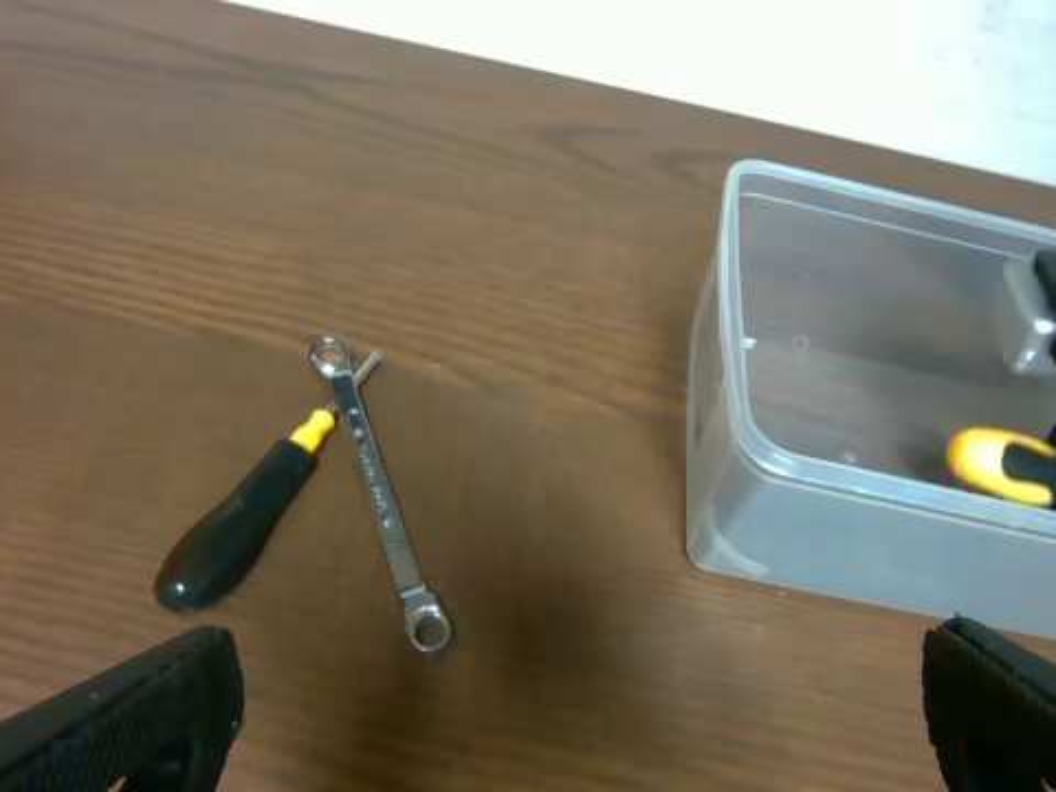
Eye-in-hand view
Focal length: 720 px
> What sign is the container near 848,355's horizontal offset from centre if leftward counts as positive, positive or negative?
negative
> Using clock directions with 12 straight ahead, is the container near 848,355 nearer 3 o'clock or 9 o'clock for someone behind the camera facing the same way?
3 o'clock
